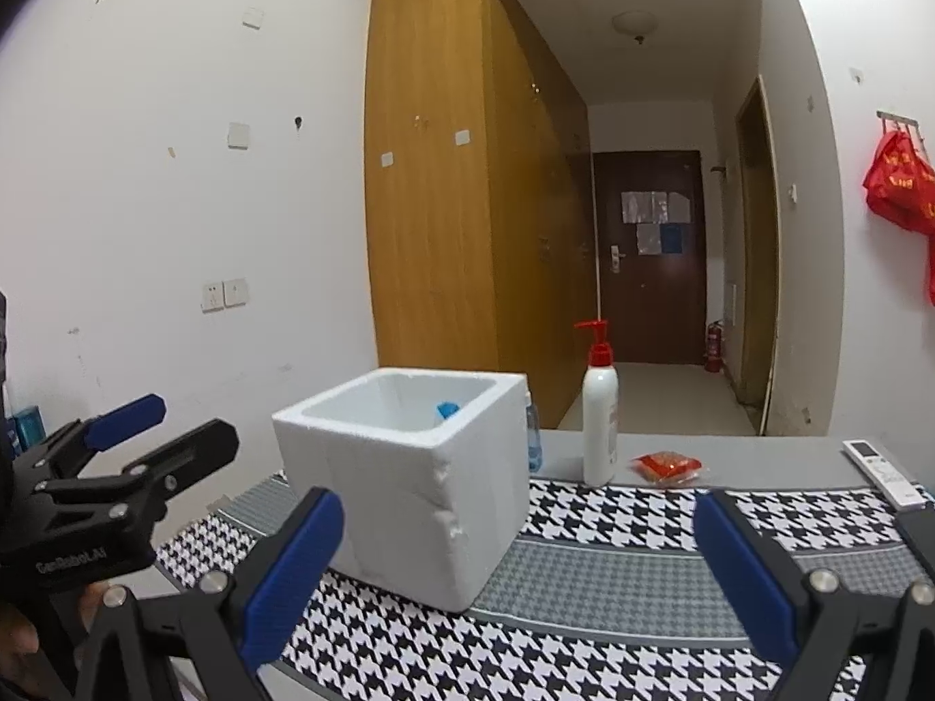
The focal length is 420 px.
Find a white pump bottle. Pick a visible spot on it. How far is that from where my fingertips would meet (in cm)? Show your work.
Where the fingertips would meet: at (521, 486), depth ~ 12.9 cm
White pump bottle: at (599, 419), depth ~ 47.1 cm
Ahead = object depth - fingertip depth = 47.1 - 12.9 = 34.2 cm
Right of the fingertips ~ 9.2 cm
Down from the fingertips ~ 1.9 cm
Distance = sqrt(ahead**2 + right**2 + down**2) = sqrt(34.2**2 + 9.2**2 + 1.9**2) = 35.5 cm
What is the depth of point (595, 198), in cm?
369.2
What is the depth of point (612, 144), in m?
3.497
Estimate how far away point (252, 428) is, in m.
1.175
